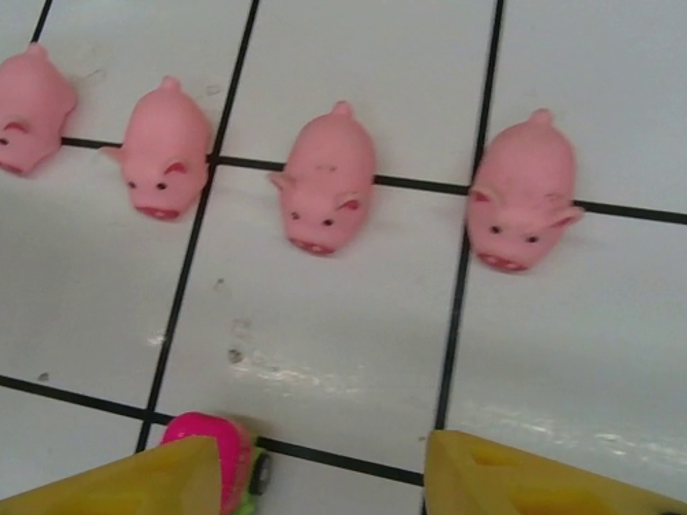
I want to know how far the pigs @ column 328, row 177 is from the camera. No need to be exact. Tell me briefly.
I'd estimate 178 mm.
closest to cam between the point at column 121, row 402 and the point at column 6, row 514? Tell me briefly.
The point at column 6, row 514 is closer.
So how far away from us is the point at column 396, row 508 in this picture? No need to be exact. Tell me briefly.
Roughly 173 mm.
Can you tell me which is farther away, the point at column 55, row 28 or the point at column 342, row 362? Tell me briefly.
It's the point at column 55, row 28.
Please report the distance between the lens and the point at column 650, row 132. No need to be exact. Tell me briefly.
Somewhere near 197 mm.
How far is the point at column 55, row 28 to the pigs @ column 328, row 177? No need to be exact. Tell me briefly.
Just about 159 mm.
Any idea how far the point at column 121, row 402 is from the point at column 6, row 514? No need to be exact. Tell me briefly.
My estimate is 136 mm.
